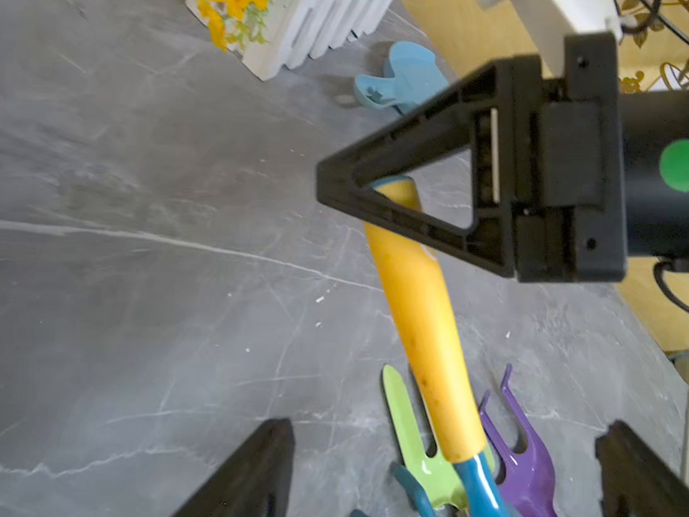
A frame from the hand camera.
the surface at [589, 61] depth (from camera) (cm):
10
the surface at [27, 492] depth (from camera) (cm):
22
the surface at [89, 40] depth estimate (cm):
33
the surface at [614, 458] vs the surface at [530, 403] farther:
surface at [530, 403]
